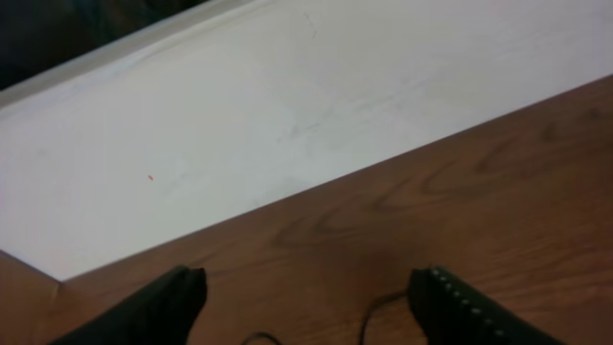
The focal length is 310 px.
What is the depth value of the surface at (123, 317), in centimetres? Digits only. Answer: 6.5
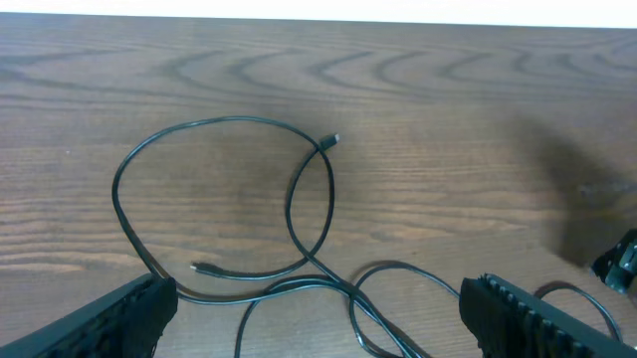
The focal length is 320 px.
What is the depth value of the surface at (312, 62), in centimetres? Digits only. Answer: 46.1
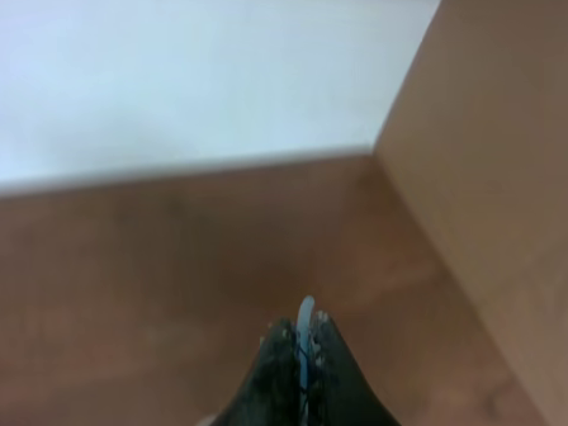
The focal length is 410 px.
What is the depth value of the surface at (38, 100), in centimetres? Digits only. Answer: 57.4
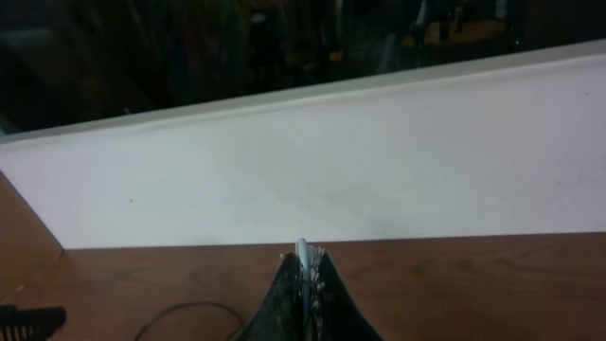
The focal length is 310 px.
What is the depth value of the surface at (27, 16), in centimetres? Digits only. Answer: 72.3
